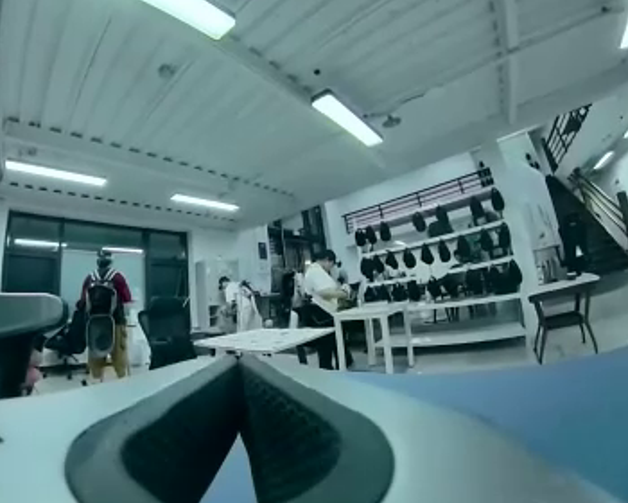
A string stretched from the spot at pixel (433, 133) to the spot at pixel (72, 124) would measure 4.64 m.
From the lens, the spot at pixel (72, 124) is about 1.96 m away.
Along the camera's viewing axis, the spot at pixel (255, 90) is 2.32 m out.
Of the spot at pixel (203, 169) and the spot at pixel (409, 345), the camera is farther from the spot at pixel (203, 169).
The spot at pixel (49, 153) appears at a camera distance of 2.15 m.
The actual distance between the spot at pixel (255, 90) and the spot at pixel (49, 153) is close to 2.69 m.
